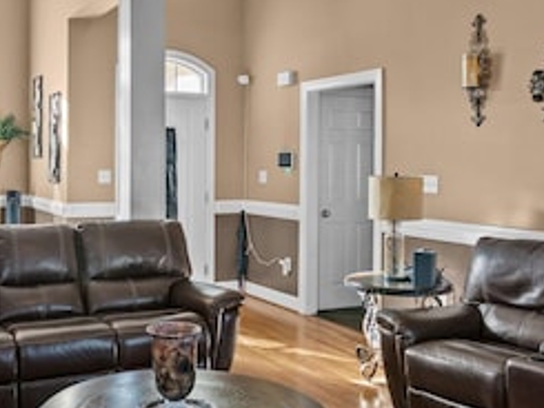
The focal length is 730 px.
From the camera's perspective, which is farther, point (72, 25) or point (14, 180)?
point (14, 180)

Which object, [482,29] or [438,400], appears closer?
[438,400]

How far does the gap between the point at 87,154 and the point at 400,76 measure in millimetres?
3021

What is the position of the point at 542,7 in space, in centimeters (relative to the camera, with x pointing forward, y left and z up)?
(471, -158, 119)

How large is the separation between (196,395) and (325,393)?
2068 mm

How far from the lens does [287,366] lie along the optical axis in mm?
5135

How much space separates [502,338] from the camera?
409cm

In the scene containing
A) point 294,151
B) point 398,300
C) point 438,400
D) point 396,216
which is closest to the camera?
point 438,400

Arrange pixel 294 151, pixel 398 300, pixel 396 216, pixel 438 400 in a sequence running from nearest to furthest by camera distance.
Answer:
pixel 438 400, pixel 396 216, pixel 398 300, pixel 294 151

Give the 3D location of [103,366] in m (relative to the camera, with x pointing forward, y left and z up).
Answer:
(3.84, 0.91, -0.87)

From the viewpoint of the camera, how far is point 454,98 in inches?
209

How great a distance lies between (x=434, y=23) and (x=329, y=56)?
124cm

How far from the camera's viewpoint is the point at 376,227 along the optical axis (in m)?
6.07

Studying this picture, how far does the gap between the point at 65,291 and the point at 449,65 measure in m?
3.06

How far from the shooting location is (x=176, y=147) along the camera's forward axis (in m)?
7.49

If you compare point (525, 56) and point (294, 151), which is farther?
point (294, 151)

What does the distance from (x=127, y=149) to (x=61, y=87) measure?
215 cm

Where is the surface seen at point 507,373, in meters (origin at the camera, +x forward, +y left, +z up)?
(3.49, -1.00, -0.74)

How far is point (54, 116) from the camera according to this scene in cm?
715

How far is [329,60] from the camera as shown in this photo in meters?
6.51

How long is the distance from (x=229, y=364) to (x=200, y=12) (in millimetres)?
4246

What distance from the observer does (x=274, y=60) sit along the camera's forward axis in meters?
7.20

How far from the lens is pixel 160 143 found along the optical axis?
525 centimetres
